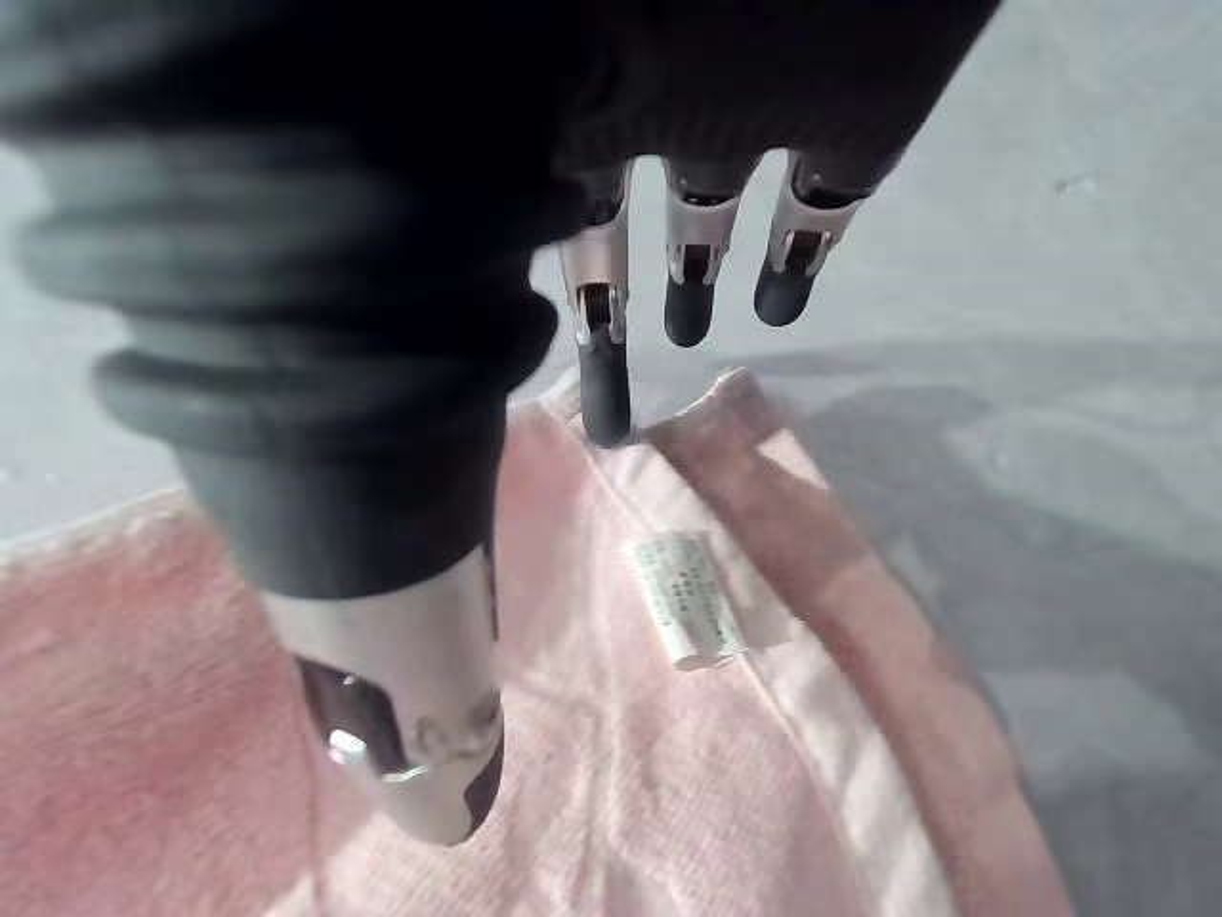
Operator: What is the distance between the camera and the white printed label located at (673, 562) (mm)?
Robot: 184
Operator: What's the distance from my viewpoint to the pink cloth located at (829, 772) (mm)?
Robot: 175
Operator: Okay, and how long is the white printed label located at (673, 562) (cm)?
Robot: 4.1
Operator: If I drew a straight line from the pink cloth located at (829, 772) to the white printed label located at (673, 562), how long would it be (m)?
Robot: 0.079
